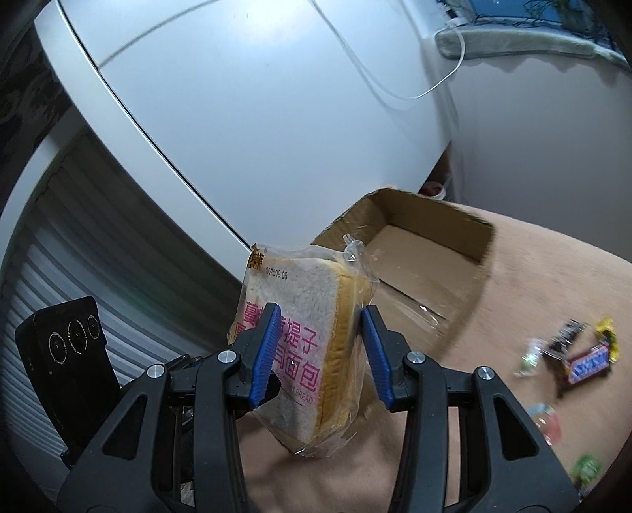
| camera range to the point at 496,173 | 558 millimetres |
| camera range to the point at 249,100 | 244 millimetres |
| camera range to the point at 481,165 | 584 millimetres |
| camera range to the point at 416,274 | 253 millimetres |
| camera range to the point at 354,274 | 101 millimetres |
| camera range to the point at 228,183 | 262 millimetres |
